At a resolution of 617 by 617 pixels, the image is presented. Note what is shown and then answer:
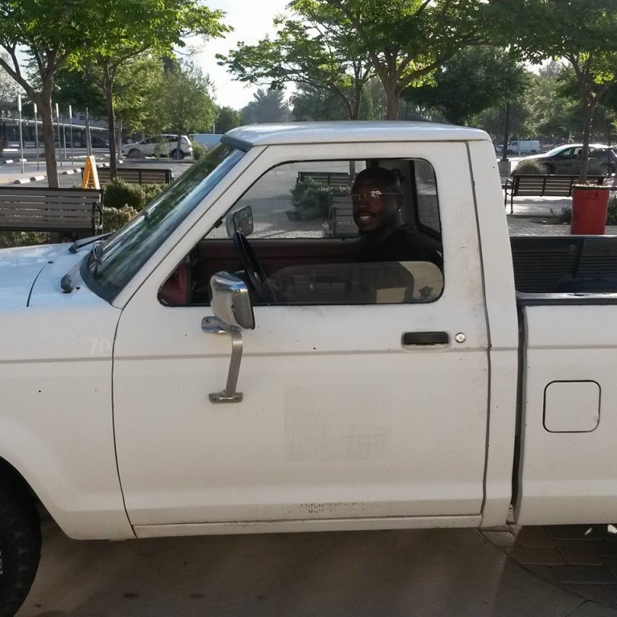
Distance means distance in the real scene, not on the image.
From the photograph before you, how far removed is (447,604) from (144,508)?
139 cm

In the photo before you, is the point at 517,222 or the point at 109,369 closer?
the point at 109,369

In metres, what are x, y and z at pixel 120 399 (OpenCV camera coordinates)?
(-0.67, 0.33, 2.91)

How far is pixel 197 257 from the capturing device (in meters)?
3.51

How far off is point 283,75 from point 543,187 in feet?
22.9

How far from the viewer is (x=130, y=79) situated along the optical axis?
31047 mm

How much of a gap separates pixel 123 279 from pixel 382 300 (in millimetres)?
967

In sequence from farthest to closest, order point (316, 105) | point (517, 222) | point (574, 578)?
point (316, 105)
point (517, 222)
point (574, 578)

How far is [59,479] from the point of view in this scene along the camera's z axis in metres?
2.94

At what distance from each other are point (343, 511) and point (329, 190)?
1331 millimetres

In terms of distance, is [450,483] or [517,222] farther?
[517,222]

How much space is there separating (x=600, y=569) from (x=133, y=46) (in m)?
14.3

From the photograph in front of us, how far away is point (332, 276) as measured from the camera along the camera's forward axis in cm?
315

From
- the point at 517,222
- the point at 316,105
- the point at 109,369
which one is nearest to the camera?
the point at 109,369

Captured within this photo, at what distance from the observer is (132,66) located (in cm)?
2995

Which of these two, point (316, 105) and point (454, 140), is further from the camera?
point (316, 105)

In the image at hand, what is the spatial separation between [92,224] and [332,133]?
8259 millimetres

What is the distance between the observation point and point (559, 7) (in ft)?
42.4

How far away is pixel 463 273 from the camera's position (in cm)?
300

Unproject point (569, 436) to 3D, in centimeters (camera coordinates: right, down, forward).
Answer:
(97, 48, 305)

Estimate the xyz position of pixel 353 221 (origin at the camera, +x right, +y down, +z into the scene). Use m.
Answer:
(0.20, -0.38, 3.59)

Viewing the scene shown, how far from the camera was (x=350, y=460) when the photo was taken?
9.91 feet

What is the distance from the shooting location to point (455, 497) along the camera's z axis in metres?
3.09
